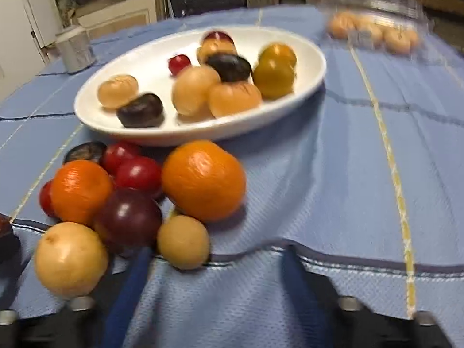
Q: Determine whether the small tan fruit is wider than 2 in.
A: no
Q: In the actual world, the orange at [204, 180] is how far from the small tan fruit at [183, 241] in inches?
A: roughly 1.3 in
